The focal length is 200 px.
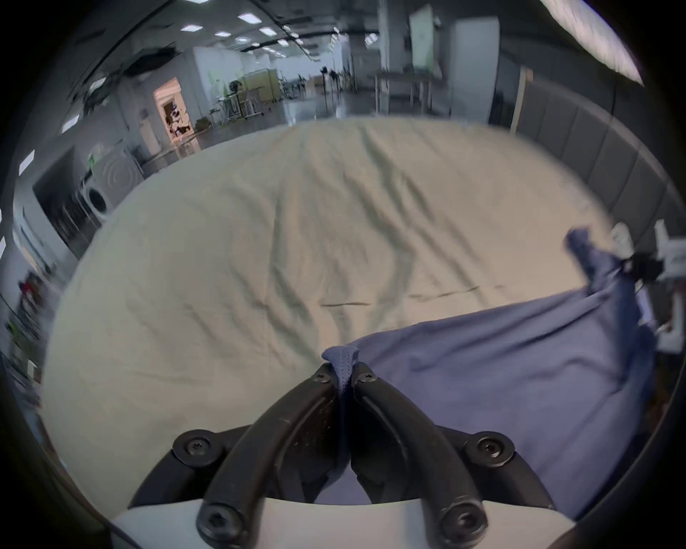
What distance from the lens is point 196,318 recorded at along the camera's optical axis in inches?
7.01

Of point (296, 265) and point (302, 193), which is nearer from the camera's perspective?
point (296, 265)

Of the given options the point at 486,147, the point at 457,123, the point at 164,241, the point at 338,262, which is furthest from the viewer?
the point at 457,123

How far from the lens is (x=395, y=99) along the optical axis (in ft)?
11.507

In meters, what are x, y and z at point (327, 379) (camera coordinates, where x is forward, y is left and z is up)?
(0.084, 0.007, -0.047)

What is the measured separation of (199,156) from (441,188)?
0.840 metres

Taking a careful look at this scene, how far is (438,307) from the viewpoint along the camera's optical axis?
0.574 ft

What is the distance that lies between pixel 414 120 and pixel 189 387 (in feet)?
2.968

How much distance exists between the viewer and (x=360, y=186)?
0.291m

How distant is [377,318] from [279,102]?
6617 millimetres

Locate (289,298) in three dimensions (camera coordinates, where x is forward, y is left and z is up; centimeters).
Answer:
(18.8, 5.1, -2.2)

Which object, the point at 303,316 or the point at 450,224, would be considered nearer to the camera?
the point at 303,316

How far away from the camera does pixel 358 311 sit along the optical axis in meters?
0.178

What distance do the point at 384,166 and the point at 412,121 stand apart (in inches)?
18.05

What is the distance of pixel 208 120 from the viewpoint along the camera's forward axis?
3702mm

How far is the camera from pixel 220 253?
229 mm

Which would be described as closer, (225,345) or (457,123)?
(225,345)

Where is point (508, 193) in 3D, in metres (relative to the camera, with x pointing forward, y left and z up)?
(0.290, -0.322, 0.161)

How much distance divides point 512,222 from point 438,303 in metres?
0.217

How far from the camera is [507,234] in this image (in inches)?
8.91

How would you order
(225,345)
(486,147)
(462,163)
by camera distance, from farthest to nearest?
(486,147), (462,163), (225,345)

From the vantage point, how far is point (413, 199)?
0.268m

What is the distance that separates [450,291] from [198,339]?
10.09 inches
